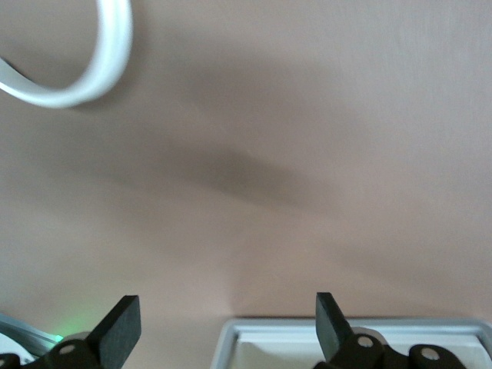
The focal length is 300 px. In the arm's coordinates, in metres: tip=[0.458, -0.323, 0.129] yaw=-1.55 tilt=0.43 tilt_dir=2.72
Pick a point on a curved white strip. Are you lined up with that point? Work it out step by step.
Curved white strip: pixel (104, 69)
Spot straight below the gripper: (264, 187)
Offset right in the image ≈ -0.132 m
Offset up in the image ≈ 0.108 m
Image right, in the arm's axes = (cos(yaw), sin(yaw)) = (cos(-1.55), sin(-1.55)) = (0.021, -1.000)
Image up, in the arm's axes = (-sin(yaw), cos(yaw)) = (1.000, 0.021)
Move = offset right × image right + offset up × image up = -0.132 × (0.021, -1.000) + 0.108 × (1.000, 0.021) = (0.105, 0.134) m
Target = tip + move = (0.458, -0.323) + (0.105, 0.134) = (0.563, -0.189) m
Length of the move = √(0.105² + 0.134²) = 0.170 m
Lined up (within 0.02 m)? 0.170 ≥ 0.02, so no
